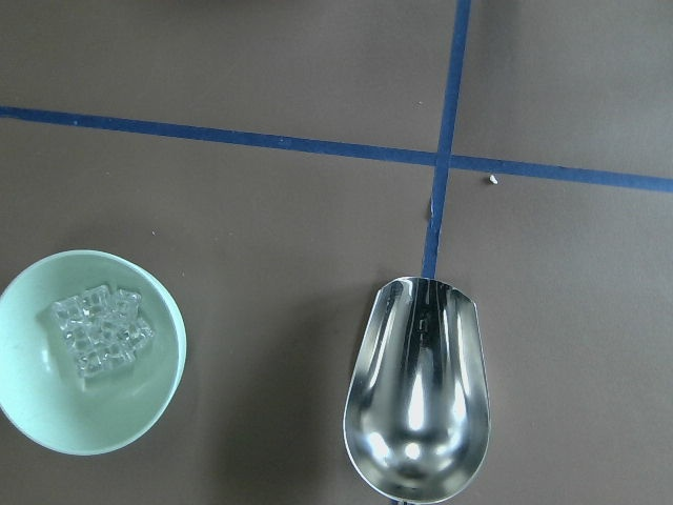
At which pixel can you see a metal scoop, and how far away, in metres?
(416, 399), 0.337 metres
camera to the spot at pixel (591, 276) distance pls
I'd say 0.356 metres.
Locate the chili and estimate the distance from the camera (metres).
The camera can't see the chili from here.
